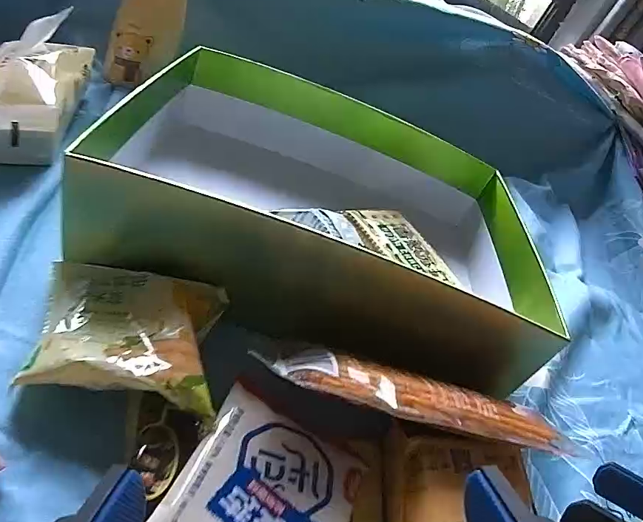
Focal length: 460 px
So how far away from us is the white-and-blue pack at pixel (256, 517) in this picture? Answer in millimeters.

140

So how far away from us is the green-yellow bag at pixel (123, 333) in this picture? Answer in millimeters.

169

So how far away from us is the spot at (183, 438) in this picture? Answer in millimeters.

165

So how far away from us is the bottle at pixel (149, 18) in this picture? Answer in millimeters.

353

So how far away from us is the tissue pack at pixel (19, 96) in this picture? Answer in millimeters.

229

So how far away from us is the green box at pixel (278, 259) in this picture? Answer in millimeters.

202

